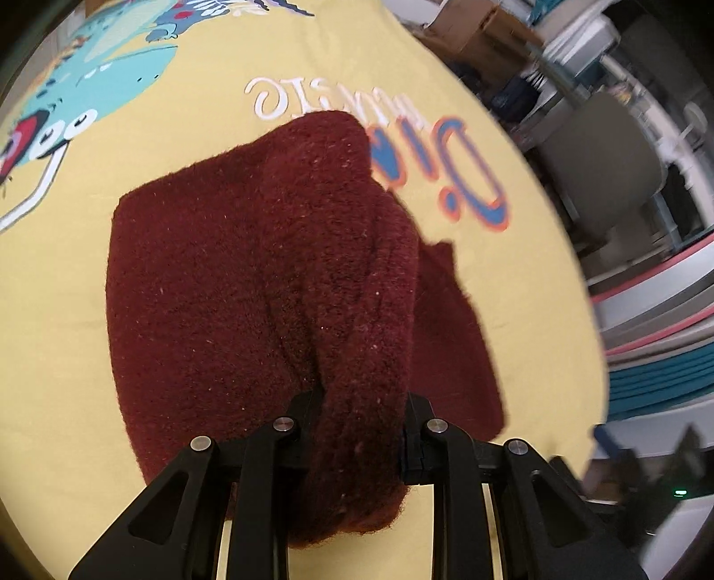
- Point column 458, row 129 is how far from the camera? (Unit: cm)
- 39.3 centimetres.
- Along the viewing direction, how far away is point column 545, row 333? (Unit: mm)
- 308 millimetres.
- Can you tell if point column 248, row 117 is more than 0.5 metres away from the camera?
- No.
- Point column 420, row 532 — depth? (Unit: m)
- 0.189 metres.
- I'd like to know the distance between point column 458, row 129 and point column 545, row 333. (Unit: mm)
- 367 millimetres.
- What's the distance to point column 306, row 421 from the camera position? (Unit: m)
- 0.079 metres.
